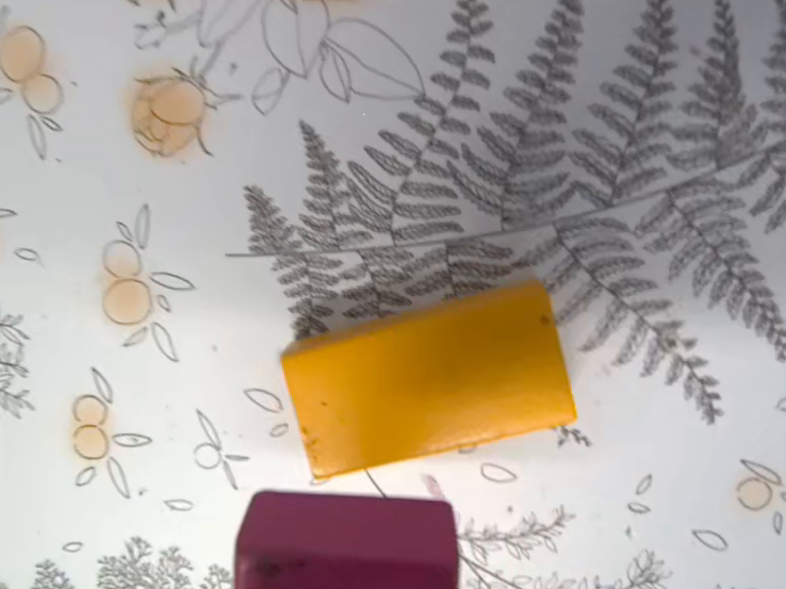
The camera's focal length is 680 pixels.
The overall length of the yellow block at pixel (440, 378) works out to 2.3 inches.
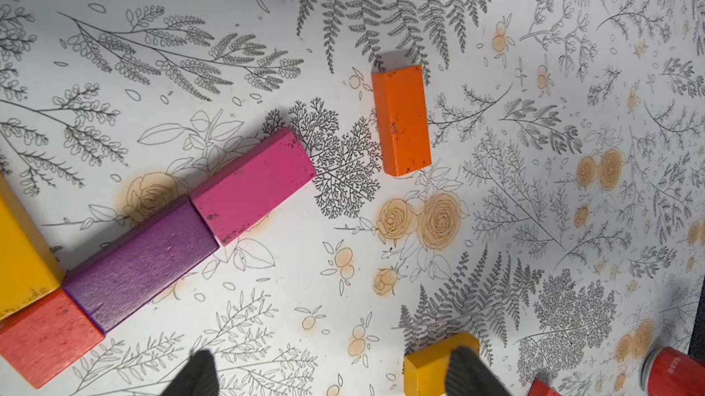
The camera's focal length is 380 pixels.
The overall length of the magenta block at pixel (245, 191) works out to 2.3 inches.
